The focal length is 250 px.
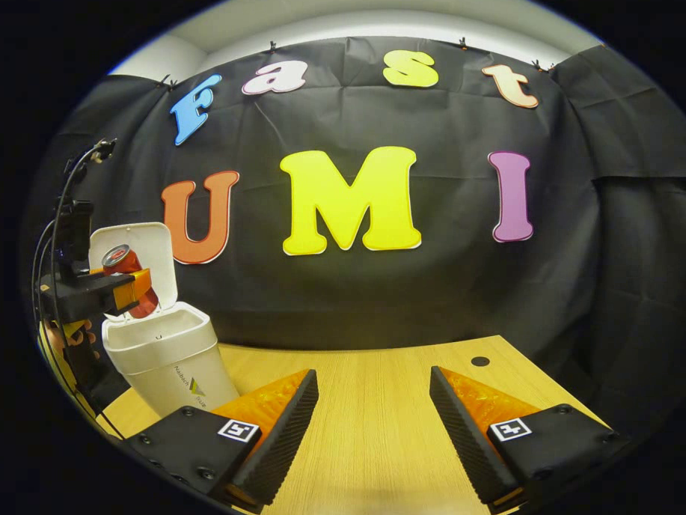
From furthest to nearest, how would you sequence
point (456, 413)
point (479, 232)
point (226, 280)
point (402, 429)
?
point (226, 280) → point (479, 232) → point (402, 429) → point (456, 413)

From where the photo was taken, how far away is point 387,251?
0.60 meters

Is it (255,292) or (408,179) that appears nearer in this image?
(408,179)

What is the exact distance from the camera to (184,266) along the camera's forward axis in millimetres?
660

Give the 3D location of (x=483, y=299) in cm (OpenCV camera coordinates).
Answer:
(40.5, 13.9, 59.6)

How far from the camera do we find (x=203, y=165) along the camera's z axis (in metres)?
0.62

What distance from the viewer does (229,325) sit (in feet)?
2.21

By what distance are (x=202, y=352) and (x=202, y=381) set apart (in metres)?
0.06

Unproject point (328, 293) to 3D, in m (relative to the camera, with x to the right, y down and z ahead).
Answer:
(-0.039, 0.108, 0.634)

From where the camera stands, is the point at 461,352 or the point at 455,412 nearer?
the point at 455,412

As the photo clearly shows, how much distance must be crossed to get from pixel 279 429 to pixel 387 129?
0.69 meters

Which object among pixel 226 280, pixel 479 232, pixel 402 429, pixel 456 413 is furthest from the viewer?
pixel 226 280

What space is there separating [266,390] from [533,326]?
33.30 inches

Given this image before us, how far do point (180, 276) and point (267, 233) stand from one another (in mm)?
372

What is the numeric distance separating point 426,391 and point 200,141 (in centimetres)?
107.4

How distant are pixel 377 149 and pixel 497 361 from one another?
2.401ft

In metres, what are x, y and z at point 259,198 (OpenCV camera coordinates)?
(-0.236, -0.185, 0.624)

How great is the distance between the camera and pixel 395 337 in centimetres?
64.7

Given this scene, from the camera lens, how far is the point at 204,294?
2.177ft

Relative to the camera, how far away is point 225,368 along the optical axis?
34.0 centimetres

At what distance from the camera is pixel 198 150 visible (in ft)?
2.04

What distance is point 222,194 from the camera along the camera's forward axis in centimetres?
63.1

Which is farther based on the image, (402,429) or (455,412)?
(402,429)
